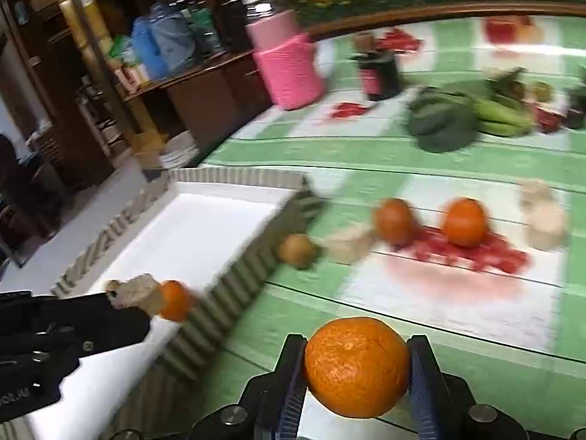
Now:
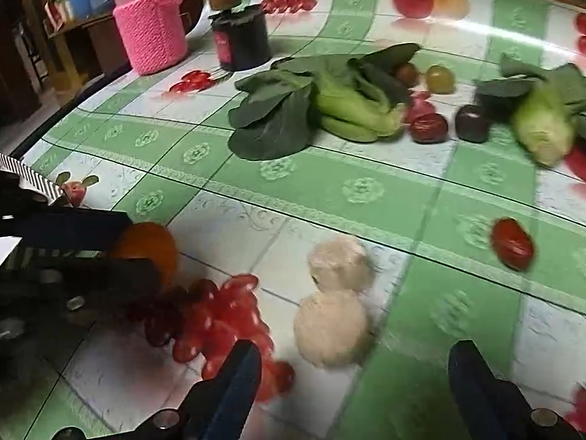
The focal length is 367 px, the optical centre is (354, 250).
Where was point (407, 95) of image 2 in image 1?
[523, 105]
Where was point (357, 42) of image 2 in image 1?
[466, 72]
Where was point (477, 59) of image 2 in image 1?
[558, 74]
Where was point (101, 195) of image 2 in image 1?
[317, 189]
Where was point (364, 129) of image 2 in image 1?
[510, 126]
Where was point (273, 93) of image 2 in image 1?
[436, 109]
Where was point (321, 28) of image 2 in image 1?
[433, 64]
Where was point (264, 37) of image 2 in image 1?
[396, 73]
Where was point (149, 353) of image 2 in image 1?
[421, 267]
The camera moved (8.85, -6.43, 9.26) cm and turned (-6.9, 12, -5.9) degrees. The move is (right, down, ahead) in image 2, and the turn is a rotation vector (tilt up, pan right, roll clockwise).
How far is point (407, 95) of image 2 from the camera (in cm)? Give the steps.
In image 1: (523, 105)
Lens distortion: too large to triangulate
Depth by eye ~ 26.5 cm
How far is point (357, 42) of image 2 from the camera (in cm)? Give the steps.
In image 1: (466, 72)
Lens distortion: too large to triangulate
Depth by eye ~ 35.7 cm
